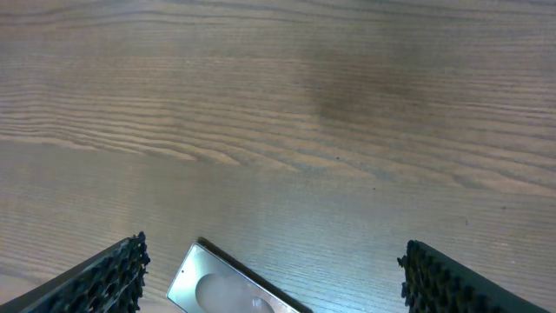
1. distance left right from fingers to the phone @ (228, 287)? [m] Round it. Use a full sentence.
The sideways correction needed to align the end effector with the phone @ (228, 287) is 0.06 meters left.
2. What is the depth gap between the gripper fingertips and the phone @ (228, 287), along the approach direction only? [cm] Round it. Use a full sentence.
The fingertips would draw even with the phone @ (228, 287) after a forward move of 16 centimeters.
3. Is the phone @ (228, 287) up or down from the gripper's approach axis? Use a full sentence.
For pointing at the phone @ (228, 287), the required vertical shift in gripper coordinates is down.
